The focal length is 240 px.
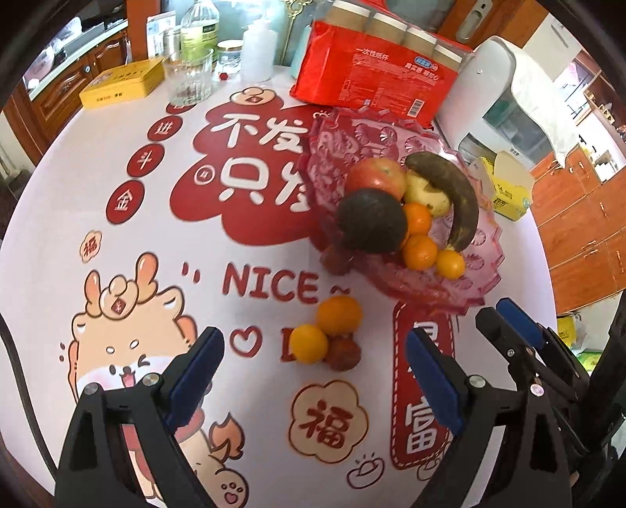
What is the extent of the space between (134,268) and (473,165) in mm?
579

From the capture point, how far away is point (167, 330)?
0.615ft

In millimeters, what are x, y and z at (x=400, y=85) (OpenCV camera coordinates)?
(148, -301, 300)

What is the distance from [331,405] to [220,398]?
0.337ft

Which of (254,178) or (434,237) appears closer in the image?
(254,178)

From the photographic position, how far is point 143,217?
0.708 ft

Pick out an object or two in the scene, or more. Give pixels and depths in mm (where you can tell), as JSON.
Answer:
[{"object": "red apple", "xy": [376, 178], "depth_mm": 233}, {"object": "small dark red fruit", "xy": [344, 354], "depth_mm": 194}, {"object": "yellow tin", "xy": [121, 88]}, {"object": "brown banana", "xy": [458, 203], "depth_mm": 233}, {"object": "white appliance", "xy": [509, 102]}, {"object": "dark avocado", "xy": [370, 225], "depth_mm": 183}]

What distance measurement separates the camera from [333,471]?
0.173 metres

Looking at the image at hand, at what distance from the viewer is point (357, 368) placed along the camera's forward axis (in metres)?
0.217

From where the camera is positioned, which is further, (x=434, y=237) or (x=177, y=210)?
(x=434, y=237)

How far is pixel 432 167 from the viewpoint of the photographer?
8.84 inches

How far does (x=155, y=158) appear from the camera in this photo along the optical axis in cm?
24.3

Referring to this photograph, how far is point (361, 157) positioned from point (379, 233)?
0.155 metres

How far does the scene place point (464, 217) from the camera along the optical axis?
23.4 centimetres

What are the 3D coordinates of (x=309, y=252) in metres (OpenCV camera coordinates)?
(-0.002, -0.013, 0.248)

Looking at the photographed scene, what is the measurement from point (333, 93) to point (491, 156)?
335mm

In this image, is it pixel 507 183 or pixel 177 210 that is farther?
pixel 507 183

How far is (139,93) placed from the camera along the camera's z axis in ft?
0.877
